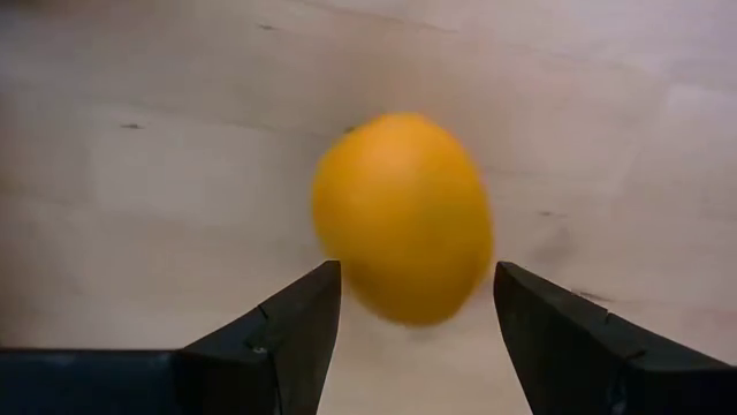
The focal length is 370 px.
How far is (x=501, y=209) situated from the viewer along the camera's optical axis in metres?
0.16

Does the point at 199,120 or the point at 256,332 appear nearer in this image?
the point at 256,332

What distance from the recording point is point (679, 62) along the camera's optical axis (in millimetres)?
136

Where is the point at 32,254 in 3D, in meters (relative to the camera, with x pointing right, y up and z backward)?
(-0.157, -0.020, -0.171)

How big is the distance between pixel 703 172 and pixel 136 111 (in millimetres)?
231

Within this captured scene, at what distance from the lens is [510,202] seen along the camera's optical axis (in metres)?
0.16

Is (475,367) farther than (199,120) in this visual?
Yes

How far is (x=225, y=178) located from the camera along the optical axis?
15.5 centimetres

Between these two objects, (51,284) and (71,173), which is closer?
(71,173)

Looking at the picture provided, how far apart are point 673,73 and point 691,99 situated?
0.01 m

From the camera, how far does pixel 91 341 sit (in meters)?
0.20

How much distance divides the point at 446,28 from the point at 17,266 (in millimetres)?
217

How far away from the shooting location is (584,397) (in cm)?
5.6

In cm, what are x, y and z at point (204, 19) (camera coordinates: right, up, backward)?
(-5.8, 6.6, -12.7)

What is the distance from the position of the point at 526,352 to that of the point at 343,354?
0.14m

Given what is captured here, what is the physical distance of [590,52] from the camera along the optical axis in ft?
0.44

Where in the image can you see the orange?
(404, 216)

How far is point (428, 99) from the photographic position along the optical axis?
0.14 meters
